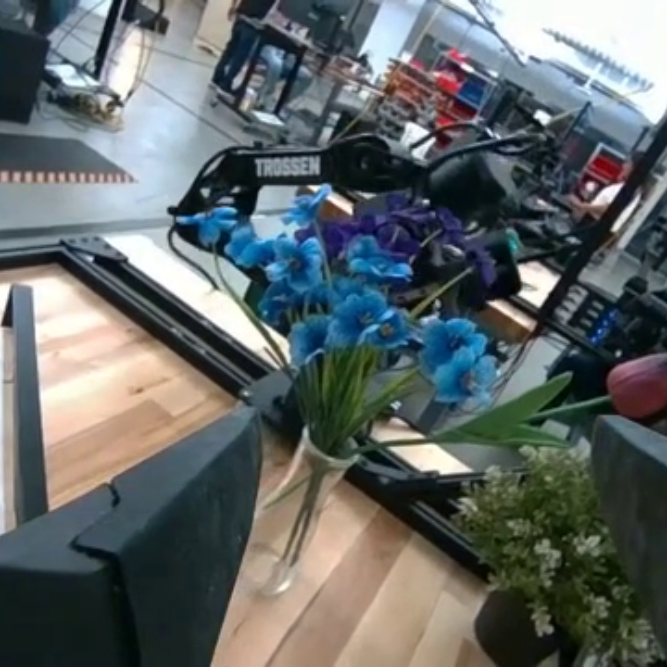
(1) How far off is the bushy green plant seen at (530, 519) from the fingertips in each gripper direction?
Solution: Right 114 mm; down 256 mm; forward 320 mm
